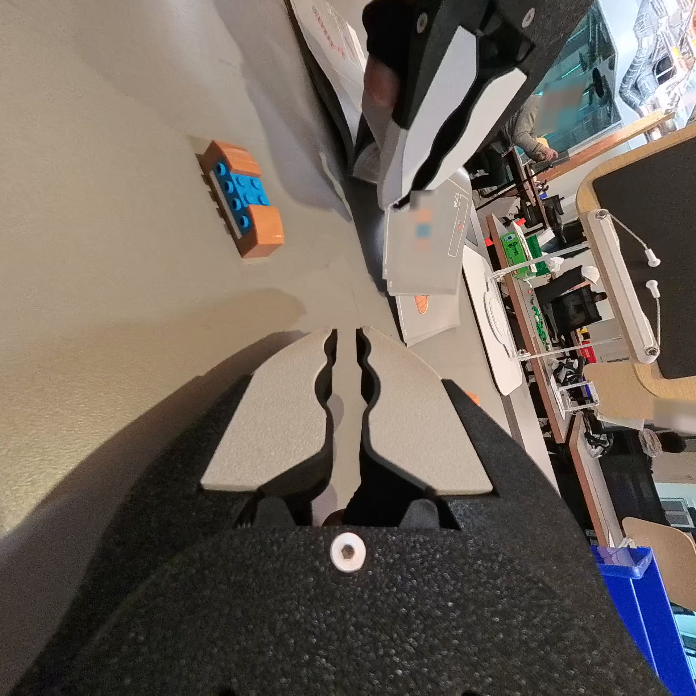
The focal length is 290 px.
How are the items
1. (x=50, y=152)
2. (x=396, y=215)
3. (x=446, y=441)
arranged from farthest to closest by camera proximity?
(x=396, y=215) > (x=50, y=152) > (x=446, y=441)

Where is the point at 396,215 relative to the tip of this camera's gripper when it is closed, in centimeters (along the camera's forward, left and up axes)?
(6.5, -3.5, 8.7)

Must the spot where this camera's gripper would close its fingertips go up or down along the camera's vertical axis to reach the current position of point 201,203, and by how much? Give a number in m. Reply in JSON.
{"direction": "up", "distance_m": 0.057}

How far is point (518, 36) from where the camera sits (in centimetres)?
13.8

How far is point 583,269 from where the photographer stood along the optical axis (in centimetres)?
333.6

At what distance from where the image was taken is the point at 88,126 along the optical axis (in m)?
0.105

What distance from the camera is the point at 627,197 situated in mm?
390

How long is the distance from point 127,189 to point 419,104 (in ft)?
0.444

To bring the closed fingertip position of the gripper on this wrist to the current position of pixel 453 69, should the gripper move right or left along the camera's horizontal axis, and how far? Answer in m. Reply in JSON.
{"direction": "right", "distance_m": 0.049}

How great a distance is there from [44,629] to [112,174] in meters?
0.137

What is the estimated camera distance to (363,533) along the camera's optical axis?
53 mm

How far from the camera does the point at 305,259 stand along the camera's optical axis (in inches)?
6.87

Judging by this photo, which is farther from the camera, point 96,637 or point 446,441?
point 446,441

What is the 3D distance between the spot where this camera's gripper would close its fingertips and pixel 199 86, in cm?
14.4

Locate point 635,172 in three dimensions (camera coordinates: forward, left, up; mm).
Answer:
(388, -382, 233)

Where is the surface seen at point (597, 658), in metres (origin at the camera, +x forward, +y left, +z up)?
(0.040, -0.034, -0.043)

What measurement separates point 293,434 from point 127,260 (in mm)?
88

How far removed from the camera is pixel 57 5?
0.108m

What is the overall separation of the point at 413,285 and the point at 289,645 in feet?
0.751

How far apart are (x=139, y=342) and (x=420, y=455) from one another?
98 millimetres

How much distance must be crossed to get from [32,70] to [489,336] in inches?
17.49

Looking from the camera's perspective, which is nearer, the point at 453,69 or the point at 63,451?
the point at 63,451

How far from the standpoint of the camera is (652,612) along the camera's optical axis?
288 mm

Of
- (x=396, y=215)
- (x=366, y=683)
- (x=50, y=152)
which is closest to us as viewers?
(x=366, y=683)

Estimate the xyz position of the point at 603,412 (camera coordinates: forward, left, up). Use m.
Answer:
(1.501, -1.313, -0.333)

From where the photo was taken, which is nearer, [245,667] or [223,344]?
[245,667]

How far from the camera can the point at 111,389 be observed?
0.300ft
